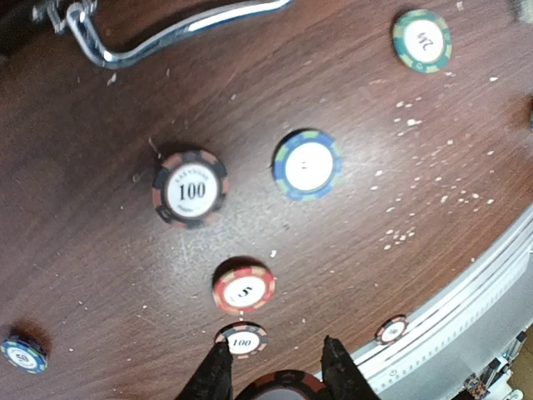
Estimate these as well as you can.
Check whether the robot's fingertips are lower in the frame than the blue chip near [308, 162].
Yes.
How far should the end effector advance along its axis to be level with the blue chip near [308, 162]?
Approximately 8.3 cm.
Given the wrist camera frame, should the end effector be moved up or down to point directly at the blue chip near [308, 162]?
Needs to go up.
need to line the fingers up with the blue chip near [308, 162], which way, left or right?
Easy: right.
